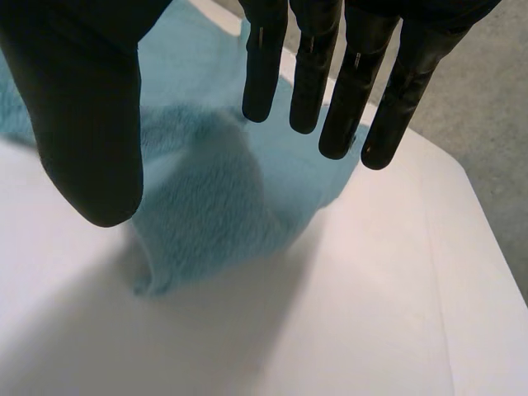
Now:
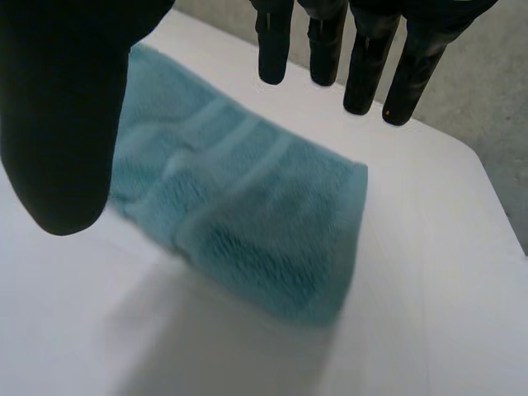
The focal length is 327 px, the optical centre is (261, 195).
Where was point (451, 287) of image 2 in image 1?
[449, 259]
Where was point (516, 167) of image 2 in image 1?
[493, 183]
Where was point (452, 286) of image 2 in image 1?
[450, 259]
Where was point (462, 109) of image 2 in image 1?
[455, 127]
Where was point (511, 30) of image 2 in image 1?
[504, 66]
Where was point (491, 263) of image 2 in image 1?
[476, 249]
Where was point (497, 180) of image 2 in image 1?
[476, 193]
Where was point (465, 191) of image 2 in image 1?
[456, 194]
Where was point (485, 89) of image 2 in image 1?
[476, 113]
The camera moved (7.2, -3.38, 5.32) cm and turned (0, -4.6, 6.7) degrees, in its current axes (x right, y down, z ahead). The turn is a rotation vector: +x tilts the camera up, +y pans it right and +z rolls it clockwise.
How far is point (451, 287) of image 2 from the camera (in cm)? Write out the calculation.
In image 1: (449, 259)
Lens distortion: small
Without the rotation = (449, 259) rotated by (0, 4.6, -6.7) degrees = (492, 237)
Shift in y = 237 - 287 = -50 px
Pixels from centre = 237 - 195 = 42 px
Depth = (focal length * move down - pixels from centre * move ahead) / shift = (327 * (-3.38) - 42 * 5.32) / (-50) = (-1105.26 - 223.44) / (-50) = -1328.7 / (-50) = 26.6 cm
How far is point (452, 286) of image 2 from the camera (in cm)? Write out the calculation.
In image 1: (450, 259)
Lens distortion: small
Without the rotation = (450, 259) rotated by (0, 4.6, -6.7) degrees = (493, 237)
Shift in y = 237 - 286 = -49 px
Pixels from centre = 237 - 195 = 42 px
Depth = (focal length * move down - pixels from centre * move ahead) / shift = (327 * (-3.38) - 42 * 5.32) / (-49) = (-1105.26 - 223.44) / (-49) = -1328.7 / (-49) = 27.1 cm
